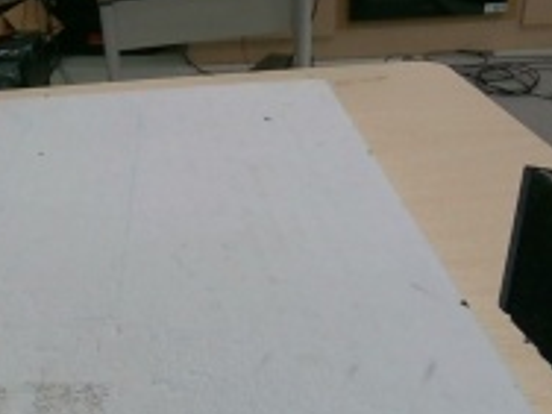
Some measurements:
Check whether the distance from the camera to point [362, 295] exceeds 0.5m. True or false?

false

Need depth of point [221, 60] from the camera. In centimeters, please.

From the viewpoint of this photo, point [221, 60] is 265.3cm away.

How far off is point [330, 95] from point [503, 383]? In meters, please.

Point [503, 383] and point [330, 95] sit about 0.262m from each other.

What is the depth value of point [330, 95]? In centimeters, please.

From the viewpoint of this photo, point [330, 95] is 43.4cm away.

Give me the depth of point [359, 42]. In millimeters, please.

The estimated depth of point [359, 42] from the camera is 2723mm.

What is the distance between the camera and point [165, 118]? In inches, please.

Point [165, 118] sits 15.8in from the camera.

